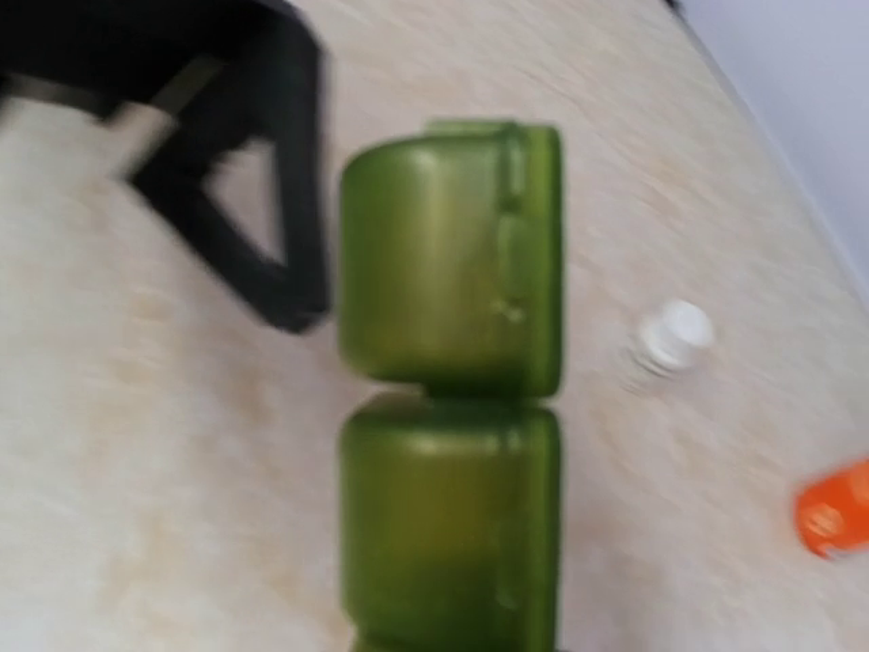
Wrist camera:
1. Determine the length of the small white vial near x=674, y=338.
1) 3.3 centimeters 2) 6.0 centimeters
2
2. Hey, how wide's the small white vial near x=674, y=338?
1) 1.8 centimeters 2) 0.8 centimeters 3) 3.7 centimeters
3
